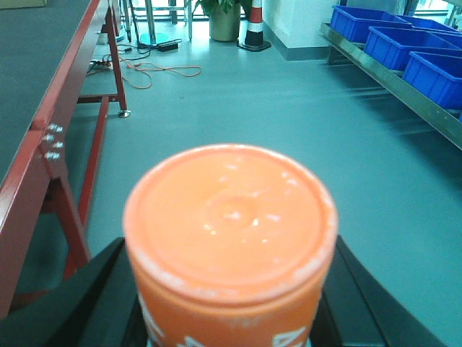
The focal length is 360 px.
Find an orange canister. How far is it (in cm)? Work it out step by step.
Position in the image: (229, 224)
Edge pixels: (127, 245), (333, 245)
Size in pixels = 333 - 127 = 206 px
Actual size ≈ 4.6 cm
Distance from the camera = focal length · actual size / size in pixels = 360 · 4.6 / 206 = 8.0 cm
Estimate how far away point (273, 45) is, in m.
3.067
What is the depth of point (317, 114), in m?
2.225
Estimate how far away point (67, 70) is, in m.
0.958
